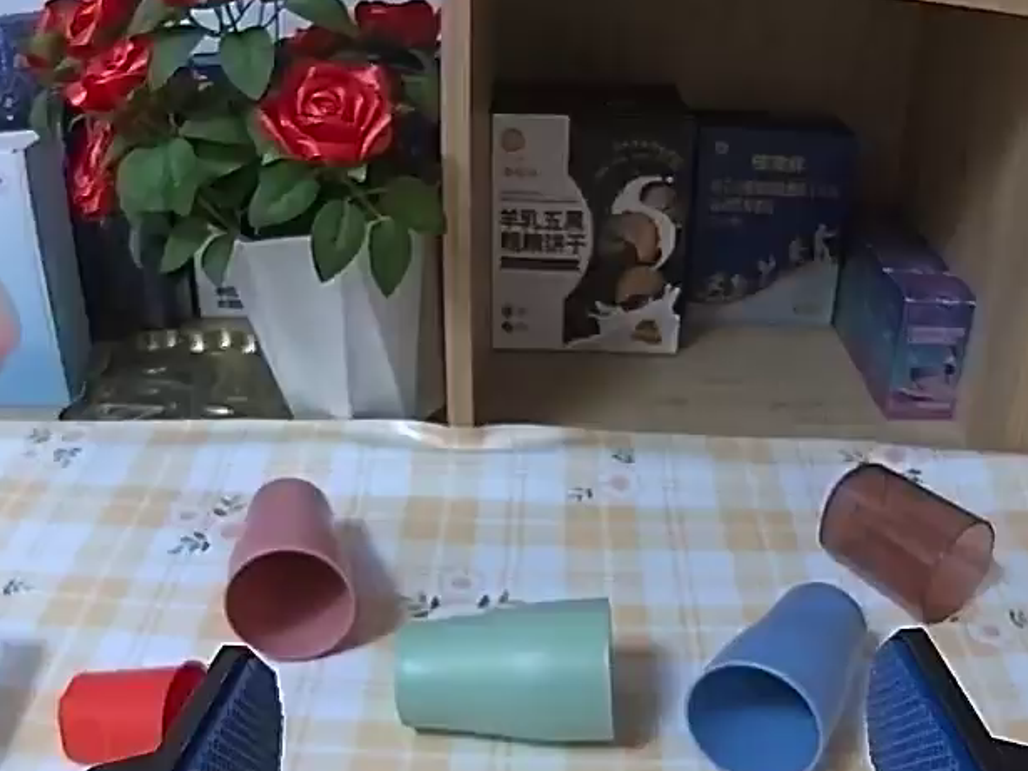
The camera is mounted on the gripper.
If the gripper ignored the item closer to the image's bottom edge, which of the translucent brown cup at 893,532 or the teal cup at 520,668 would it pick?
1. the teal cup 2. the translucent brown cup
2
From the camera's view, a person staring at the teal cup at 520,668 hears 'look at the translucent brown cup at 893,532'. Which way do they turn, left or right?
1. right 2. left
1
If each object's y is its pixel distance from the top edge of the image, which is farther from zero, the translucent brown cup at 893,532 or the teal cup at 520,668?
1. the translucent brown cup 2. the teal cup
2
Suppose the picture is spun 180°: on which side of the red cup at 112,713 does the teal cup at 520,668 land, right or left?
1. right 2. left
2
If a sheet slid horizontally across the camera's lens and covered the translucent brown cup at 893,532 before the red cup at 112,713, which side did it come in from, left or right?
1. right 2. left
1
